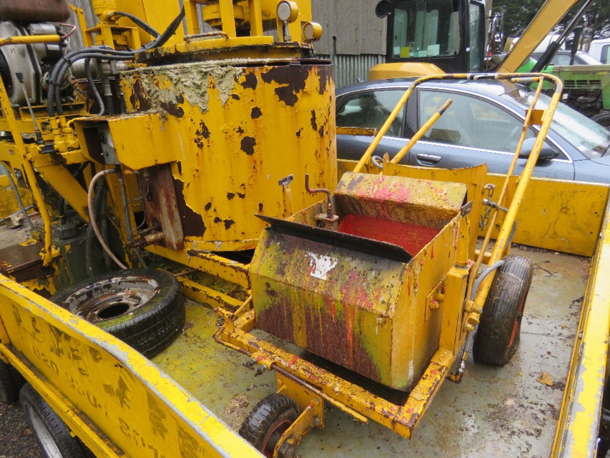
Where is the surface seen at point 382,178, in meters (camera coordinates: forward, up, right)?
(2.25, 0.28, 0.43)

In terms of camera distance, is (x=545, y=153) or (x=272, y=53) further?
(x=545, y=153)

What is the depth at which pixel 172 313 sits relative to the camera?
262cm

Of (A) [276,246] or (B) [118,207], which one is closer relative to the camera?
(A) [276,246]

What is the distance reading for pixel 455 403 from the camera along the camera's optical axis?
212cm

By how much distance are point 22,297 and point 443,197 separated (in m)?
2.15

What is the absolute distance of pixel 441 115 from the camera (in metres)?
4.40

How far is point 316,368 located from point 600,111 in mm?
11316

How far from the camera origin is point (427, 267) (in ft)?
5.64

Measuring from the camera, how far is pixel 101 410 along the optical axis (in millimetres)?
1771

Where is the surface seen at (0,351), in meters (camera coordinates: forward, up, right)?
(2.57, -0.78, -1.93)

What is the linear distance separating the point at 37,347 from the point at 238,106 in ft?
5.75

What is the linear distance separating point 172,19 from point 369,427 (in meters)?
3.84

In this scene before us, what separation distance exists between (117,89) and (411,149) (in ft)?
9.69

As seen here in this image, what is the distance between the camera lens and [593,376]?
1.46 metres

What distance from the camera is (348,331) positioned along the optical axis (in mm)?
1780

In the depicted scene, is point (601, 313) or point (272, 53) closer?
point (601, 313)

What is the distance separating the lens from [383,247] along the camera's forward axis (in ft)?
5.28

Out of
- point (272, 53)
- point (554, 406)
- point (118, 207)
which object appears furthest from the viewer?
point (118, 207)

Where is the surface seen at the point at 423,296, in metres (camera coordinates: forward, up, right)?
(1.74, -0.29, 0.51)

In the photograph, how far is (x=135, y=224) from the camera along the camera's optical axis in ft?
10.5

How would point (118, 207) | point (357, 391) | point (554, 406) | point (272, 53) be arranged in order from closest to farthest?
point (357, 391) < point (554, 406) < point (272, 53) < point (118, 207)

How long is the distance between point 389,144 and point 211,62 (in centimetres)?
262
